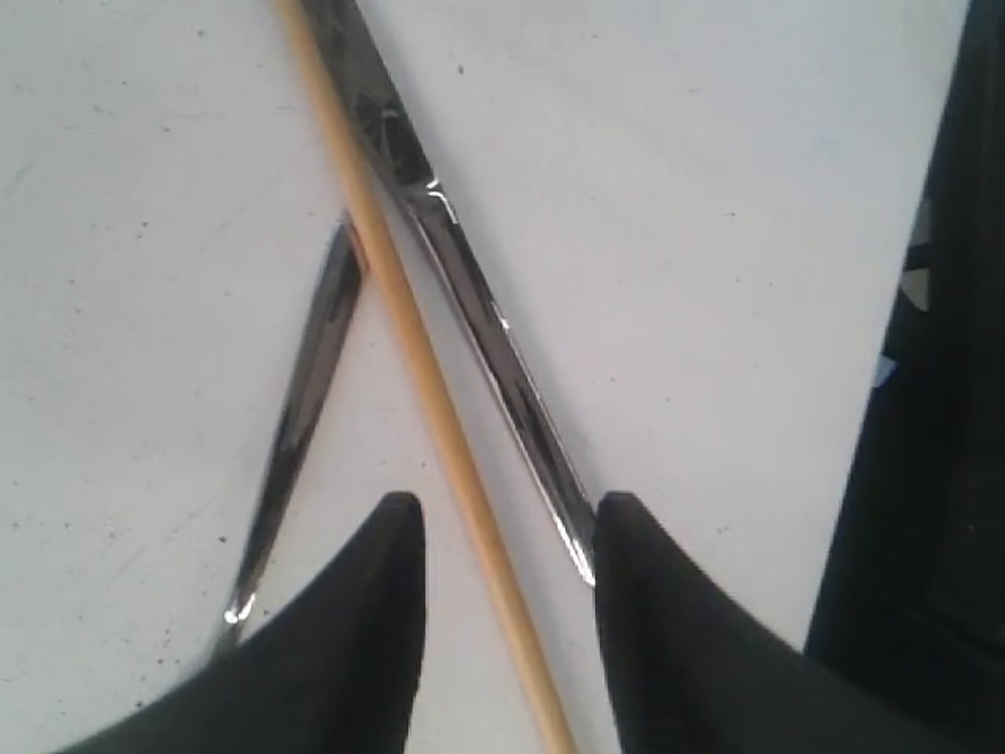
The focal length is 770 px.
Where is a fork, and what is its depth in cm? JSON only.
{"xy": [306, 393], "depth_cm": 17.4}
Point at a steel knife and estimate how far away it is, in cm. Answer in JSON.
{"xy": [470, 299], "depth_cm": 19.0}
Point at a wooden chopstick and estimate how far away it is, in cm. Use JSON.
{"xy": [412, 338], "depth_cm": 18.3}
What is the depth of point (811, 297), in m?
0.231
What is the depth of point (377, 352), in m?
0.181
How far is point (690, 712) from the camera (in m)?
0.068
